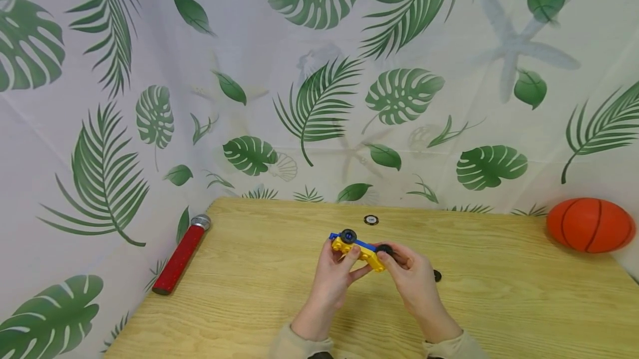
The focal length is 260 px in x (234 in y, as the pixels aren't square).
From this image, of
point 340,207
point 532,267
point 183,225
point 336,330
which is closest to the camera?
point 336,330

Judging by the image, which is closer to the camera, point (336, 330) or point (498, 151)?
point (336, 330)

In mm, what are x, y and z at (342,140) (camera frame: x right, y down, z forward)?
(76, -105, 633)

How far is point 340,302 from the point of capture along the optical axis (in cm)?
39.4

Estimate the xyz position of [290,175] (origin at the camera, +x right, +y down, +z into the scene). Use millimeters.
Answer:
(-59, -11, 730)

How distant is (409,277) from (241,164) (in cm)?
53.3

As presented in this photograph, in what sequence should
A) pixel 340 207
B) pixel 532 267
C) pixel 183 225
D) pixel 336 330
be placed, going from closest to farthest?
1. pixel 336 330
2. pixel 532 267
3. pixel 183 225
4. pixel 340 207

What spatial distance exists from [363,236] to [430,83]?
16.21 inches

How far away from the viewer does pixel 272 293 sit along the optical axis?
54.8 cm

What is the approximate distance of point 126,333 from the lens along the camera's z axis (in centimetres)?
49.6

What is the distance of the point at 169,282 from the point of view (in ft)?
1.823

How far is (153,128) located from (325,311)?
48.3 centimetres

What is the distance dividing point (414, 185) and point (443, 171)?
0.079 meters

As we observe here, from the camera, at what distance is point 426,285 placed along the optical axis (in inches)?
14.52

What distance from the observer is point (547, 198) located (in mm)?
631

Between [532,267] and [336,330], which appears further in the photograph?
[532,267]

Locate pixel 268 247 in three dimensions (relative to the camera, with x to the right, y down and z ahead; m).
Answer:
(-0.105, 0.191, 0.646)

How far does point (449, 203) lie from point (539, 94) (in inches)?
13.13

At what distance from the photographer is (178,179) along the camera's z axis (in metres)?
0.621

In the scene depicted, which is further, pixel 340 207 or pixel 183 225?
pixel 340 207

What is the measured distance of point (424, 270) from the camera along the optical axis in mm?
378

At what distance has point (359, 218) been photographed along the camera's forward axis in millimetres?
708

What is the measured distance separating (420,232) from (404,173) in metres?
0.174
